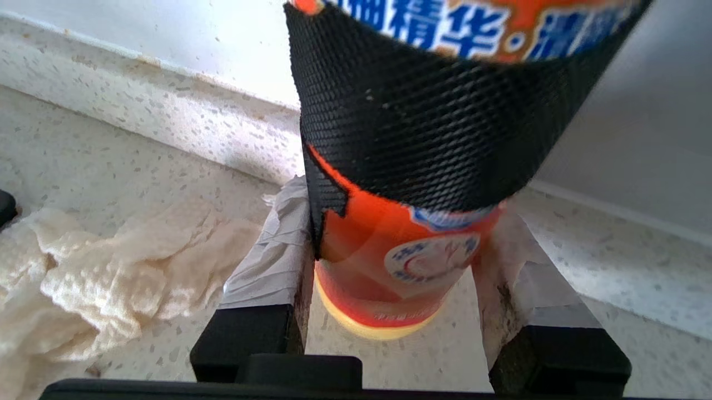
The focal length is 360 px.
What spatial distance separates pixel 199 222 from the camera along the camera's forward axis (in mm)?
173

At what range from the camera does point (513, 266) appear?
9.9 centimetres

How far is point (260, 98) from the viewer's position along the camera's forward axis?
0.16 meters

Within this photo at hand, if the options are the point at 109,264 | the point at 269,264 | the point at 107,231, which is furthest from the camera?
the point at 107,231

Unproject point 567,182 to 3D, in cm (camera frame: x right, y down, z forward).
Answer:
(8.3, -0.9, 14.1)

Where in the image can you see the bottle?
(401,261)

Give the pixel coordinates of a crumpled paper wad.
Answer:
(83,271)

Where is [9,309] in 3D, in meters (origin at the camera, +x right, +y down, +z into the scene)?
(-0.132, 0.040, 0.137)

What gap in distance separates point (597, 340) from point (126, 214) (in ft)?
0.64

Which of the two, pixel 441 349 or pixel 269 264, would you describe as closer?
pixel 269 264

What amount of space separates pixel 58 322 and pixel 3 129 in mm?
137

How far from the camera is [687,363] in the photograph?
0.499 feet

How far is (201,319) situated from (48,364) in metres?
0.06

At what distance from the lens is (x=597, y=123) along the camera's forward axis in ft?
0.39

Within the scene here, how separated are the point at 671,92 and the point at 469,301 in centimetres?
10.5

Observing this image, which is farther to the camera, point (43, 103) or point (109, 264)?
point (43, 103)

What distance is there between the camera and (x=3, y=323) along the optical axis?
0.13 m

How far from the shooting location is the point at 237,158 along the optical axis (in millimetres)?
185

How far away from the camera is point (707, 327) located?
0.15 meters
